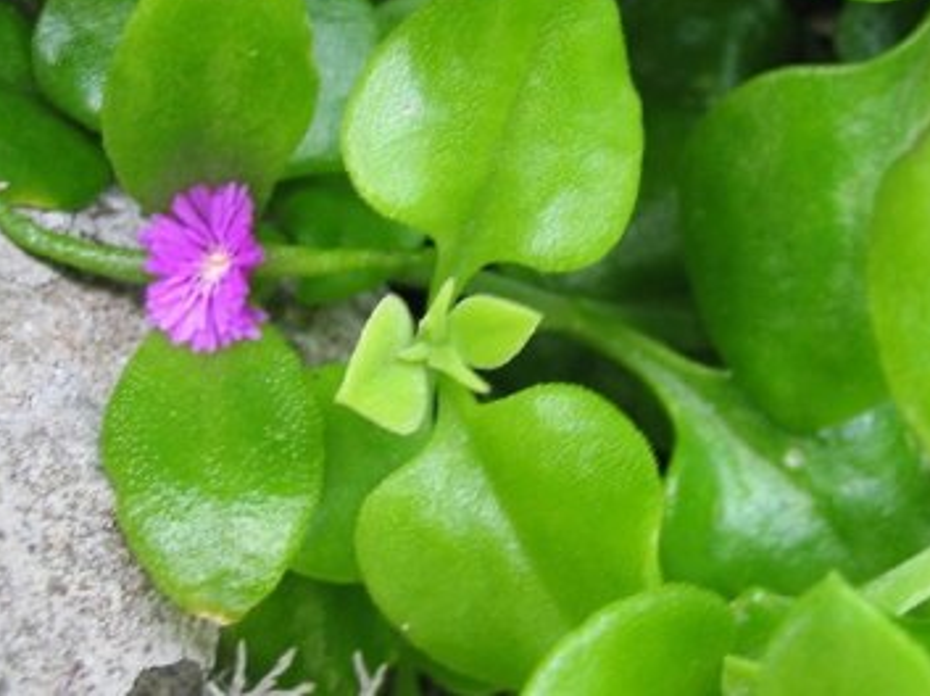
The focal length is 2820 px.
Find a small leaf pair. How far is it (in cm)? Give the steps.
Pixel: (430, 354)
Endpoints: (338, 399), (530, 309)
Apparent size = sqrt((530 - 338)^2 + (399 - 309)^2) = 212 px
Real size: about 1.7 cm
Depth = focal length * real size / apparent size = 2820 * 1.7 / 212 = 22.6 cm
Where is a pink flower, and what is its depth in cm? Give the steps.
Pixel: (204, 267)
Endpoints: (201, 349), (204, 185)
Apparent size = sqrt((204 - 201)^2 + (349 - 185)^2) = 164 px
Real size: about 1.4 cm
Depth = focal length * real size / apparent size = 2820 * 1.4 / 164 = 24.1 cm
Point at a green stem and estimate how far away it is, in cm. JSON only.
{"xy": [135, 262], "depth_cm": 23.8}
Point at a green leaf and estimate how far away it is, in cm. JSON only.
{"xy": [804, 220], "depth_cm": 24.0}
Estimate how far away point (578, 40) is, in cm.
22.4
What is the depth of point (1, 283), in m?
0.233
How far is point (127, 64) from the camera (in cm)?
22.4
